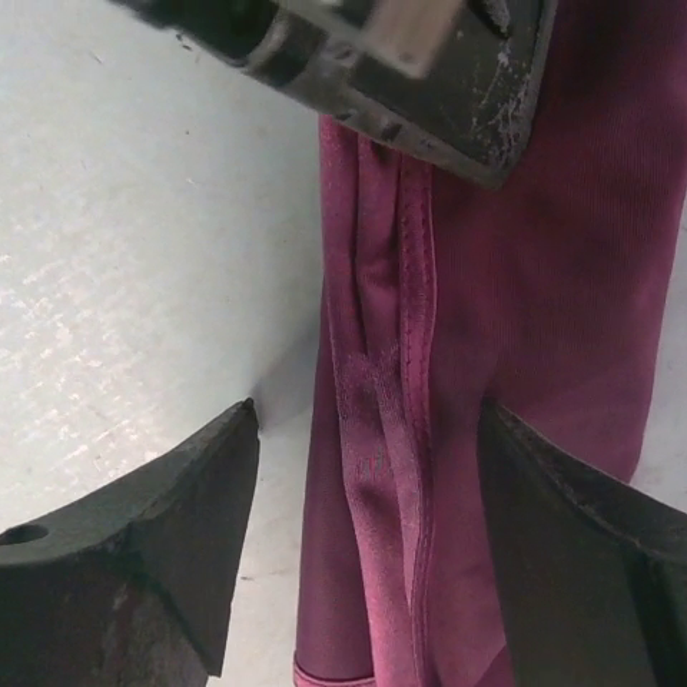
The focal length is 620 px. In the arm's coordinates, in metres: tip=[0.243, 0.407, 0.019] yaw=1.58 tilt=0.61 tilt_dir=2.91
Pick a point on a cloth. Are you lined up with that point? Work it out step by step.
Cloth: pixel (494, 286)
Spot straight below the gripper: (365, 413)
Offset right in the image ≈ 0.028 m
Offset up in the image ≈ 0.032 m
Image right, in the arm's axes = (cos(yaw), sin(yaw)) = (cos(1.58), sin(1.58)) = (-0.009, 1.000)
Image up, in the arm's axes = (-sin(yaw), cos(yaw)) = (-1.000, -0.009)
Move = offset right × image right + offset up × image up = 0.028 × (-0.009, 1.000) + 0.032 × (-1.000, -0.009) = (-0.032, 0.028) m
New position = tip + move = (0.243, 0.407) + (-0.032, 0.028) = (0.211, 0.435) m
Distance to move = √((-0.032)² + 0.028²) = 0.043 m
Lined up (within 0.02 m)? 0.043 ≥ 0.02, so no
